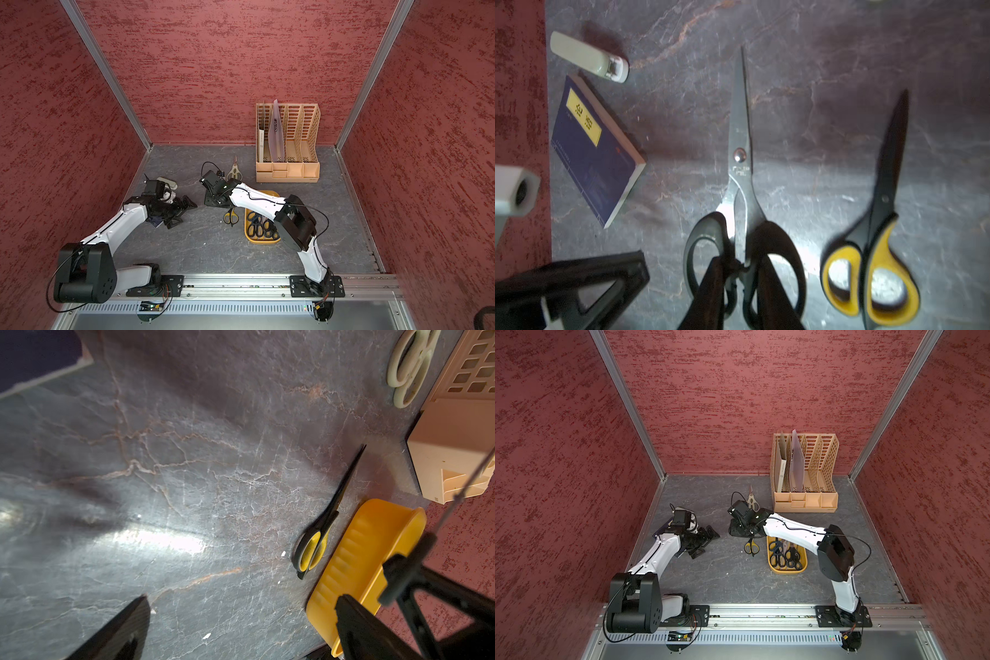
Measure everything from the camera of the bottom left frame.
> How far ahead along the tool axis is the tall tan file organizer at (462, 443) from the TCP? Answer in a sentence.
Depth-wise, along the approach, the tall tan file organizer at (462, 443) lies in front of the fingers by 0.204 metres.
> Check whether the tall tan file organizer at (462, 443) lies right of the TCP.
Yes
